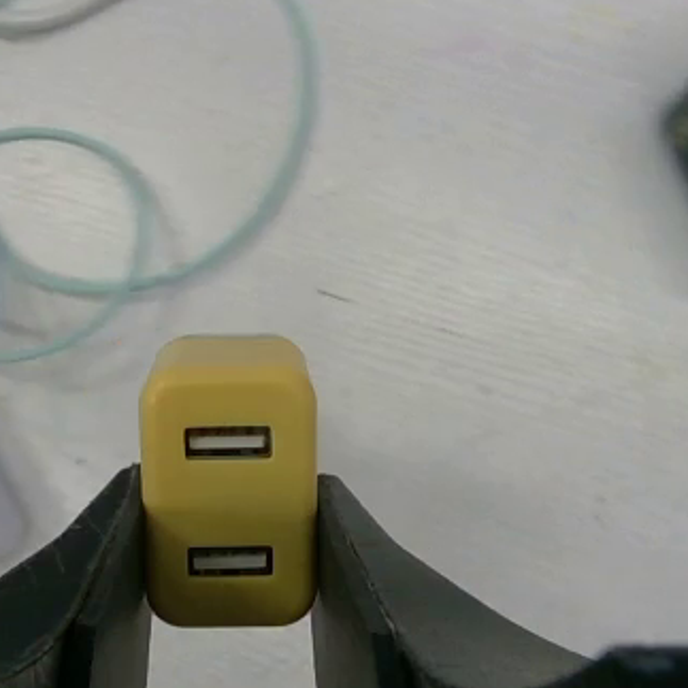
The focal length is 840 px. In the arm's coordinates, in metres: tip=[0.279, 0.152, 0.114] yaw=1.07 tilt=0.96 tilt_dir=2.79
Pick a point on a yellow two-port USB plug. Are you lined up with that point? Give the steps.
Yellow two-port USB plug: pixel (228, 486)
Where the gripper would land if lowered vertically: (232, 493)
Offset right in the picture ~ 0.004 m
Offset up in the picture ~ 0.002 m
Picture right, in the arm's axes = (cos(yaw), sin(yaw)) = (cos(1.07), sin(1.07)) = (0.480, 0.877)
Picture up, in the arm's axes = (-sin(yaw), cos(yaw)) = (-0.877, 0.480)
Move = offset right * picture right + offset up * picture up = 0.004 * (0.480, 0.877) + 0.002 * (-0.877, 0.480) = (0.000, 0.004) m
Goal = tip + move = (0.279, 0.152) + (0.000, 0.004) = (0.279, 0.156) m
Length of the move = sqrt(0.000**2 + 0.004**2) = 0.004 m
Lined up (within 0.02 m)? 0.004 < 0.02, so yes
